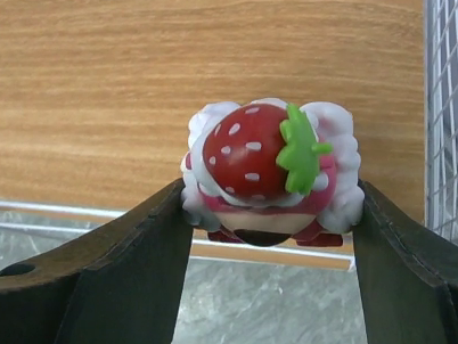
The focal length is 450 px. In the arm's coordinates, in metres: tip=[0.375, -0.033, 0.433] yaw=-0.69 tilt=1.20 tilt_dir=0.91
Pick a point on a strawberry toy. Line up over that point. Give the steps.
Strawberry toy: pixel (270, 166)
Where the gripper would land: (272, 191)
Offset right in the image ~ 0.005 m
Offset up in the image ~ -0.003 m
Image right, in the arm's axes = (cos(yaw), sin(yaw)) = (cos(-0.69), sin(-0.69)) = (0.771, -0.637)
Image up, in the arm's axes = (-sin(yaw), cos(yaw)) = (0.637, 0.771)
Move = offset right * image right + offset up * image up = 0.005 * (0.771, -0.637) + (-0.003) * (0.637, 0.771) = (0.002, -0.005) m
Target = tip + move = (0.375, -0.033) + (0.002, -0.005) = (0.377, -0.038) m
Distance to move = sqrt(0.002**2 + (-0.005)**2) = 0.005 m
Lined up before the move (within 0.02 m)? 0.005 < 0.02, so yes
